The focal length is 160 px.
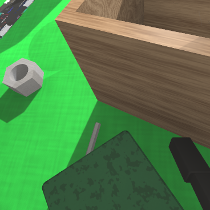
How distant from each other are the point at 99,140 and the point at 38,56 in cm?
12.6

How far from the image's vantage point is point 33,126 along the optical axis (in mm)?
144

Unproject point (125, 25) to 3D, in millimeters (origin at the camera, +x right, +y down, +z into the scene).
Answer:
(8, -30, 60)

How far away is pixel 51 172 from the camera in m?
0.124

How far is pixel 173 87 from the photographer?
7.0 cm

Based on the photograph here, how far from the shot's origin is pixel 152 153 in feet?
0.377

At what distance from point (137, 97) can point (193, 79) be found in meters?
0.040

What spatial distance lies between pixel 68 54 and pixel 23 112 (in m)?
0.078

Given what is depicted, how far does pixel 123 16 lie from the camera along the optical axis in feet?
0.364

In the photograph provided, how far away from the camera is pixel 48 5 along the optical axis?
0.224m

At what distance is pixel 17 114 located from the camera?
0.505 ft

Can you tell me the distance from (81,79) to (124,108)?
5.8 cm

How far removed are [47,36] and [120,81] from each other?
0.152 meters

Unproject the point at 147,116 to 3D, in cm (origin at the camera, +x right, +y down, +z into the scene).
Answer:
(3.1, 0.9, 11.6)

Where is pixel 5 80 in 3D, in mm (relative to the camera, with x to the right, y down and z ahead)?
(-96, -24, 153)

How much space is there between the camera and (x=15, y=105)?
0.159 meters

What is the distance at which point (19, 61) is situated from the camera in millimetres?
160
